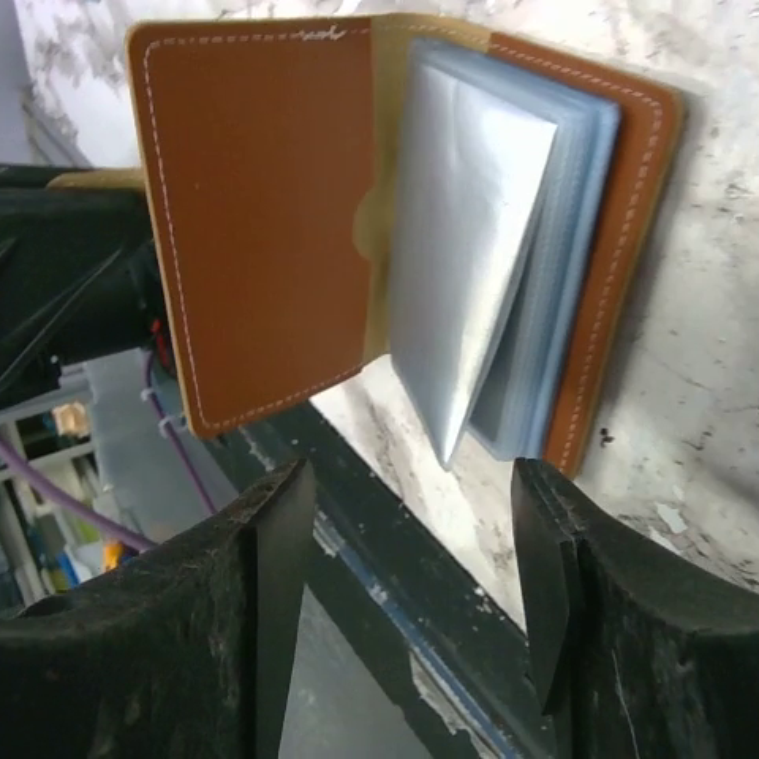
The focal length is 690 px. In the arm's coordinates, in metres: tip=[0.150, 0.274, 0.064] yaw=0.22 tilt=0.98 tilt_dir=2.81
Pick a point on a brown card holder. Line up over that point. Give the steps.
Brown card holder: pixel (266, 95)
Going straight down, the gripper lands at: (548, 413)
Error right in the image ≈ -0.052 m
Error up in the image ≈ 0.074 m
Image right, in the arm's axes = (cos(yaw), sin(yaw)) = (cos(0.22), sin(0.22)) = (0.976, 0.218)
Image up, in the arm's axes = (-sin(yaw), cos(yaw)) = (-0.218, 0.976)
Move = error right * image right + error up * image up = -0.052 * (0.976, 0.218) + 0.074 * (-0.218, 0.976) = (-0.067, 0.061) m
Target = tip + move = (0.150, 0.274) + (-0.067, 0.061) = (0.083, 0.335) m
Distance to move = sqrt((-0.067)^2 + 0.061^2) = 0.091 m
Lined up already (within 0.02 m)? 0.091 >= 0.02, so no
